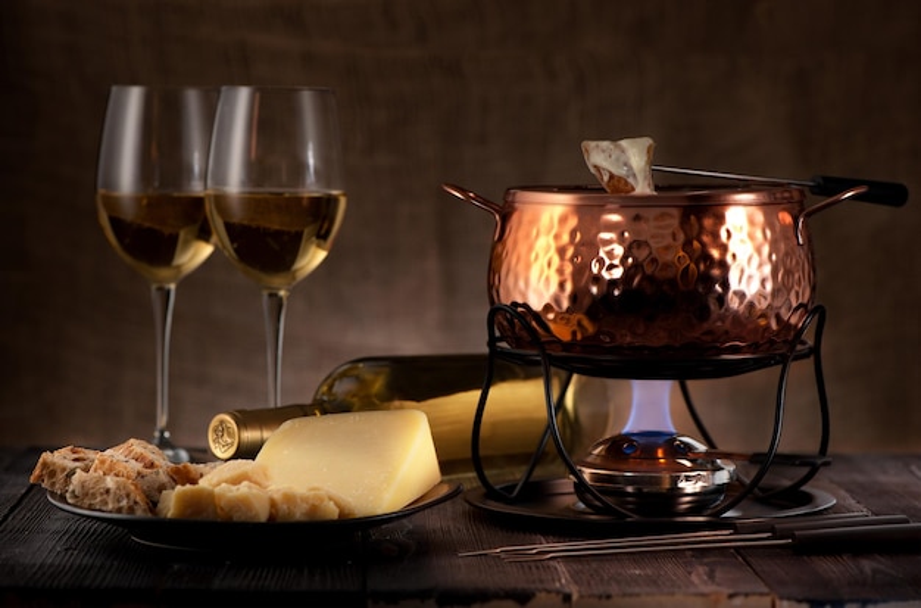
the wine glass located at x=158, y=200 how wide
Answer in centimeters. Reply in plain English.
The breadth of the wine glass located at x=158, y=200 is about 6.7cm.
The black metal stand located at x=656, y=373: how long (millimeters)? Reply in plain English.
Lengthwise, the black metal stand located at x=656, y=373 comes in at around 185mm.
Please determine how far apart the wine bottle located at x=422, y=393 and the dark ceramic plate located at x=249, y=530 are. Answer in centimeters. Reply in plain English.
The distance from the wine bottle located at x=422, y=393 to the dark ceramic plate located at x=249, y=530 is 28.5cm.
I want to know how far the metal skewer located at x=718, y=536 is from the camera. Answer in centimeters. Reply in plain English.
From the lens, the metal skewer located at x=718, y=536 is about 118.8cm away.
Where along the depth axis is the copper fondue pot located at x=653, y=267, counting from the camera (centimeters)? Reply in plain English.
The camera is separated from the copper fondue pot located at x=653, y=267 by 117.8cm.
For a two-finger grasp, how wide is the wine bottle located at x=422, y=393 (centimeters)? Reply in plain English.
To fit around the wine bottle located at x=422, y=393, the fingers should spread 7.5cm.
